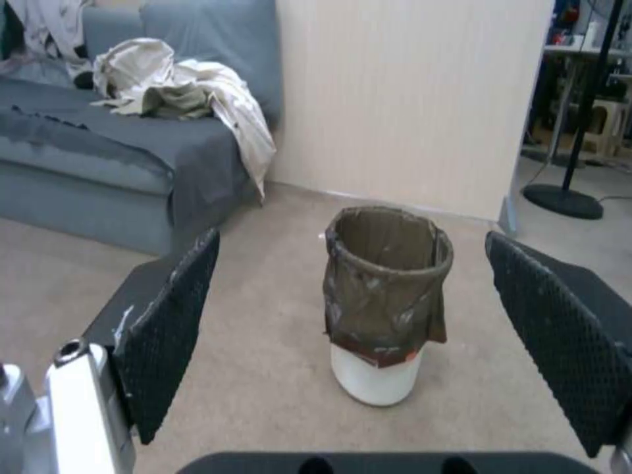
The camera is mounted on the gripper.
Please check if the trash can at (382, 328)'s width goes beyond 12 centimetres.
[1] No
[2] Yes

[2] Yes

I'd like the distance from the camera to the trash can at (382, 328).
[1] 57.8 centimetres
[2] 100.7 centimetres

[1] 57.8 centimetres

